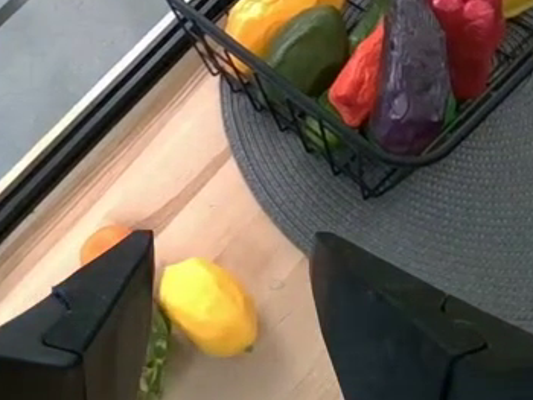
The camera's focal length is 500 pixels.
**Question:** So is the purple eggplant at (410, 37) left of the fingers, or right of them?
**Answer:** Right, that's it.

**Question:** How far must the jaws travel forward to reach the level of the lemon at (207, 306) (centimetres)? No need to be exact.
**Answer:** 14 cm in the pointing direction.

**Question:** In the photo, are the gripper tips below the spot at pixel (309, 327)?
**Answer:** No.

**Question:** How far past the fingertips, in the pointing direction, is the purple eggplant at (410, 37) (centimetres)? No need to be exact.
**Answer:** Roughly 18 cm.

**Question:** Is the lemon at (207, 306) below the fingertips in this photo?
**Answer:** Yes.

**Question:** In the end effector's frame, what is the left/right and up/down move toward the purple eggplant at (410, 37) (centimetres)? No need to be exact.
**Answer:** Move 11 cm right and 3 cm up.

